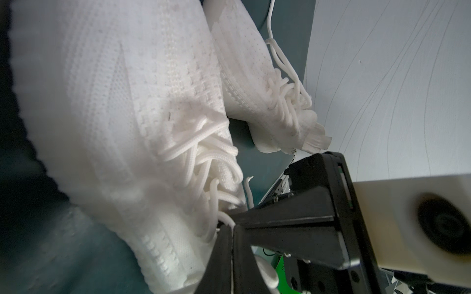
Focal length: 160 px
**how far to the shoe at (270, 102) from gripper tips in each direction**
4 cm to the right, 5 cm up and 10 cm forward

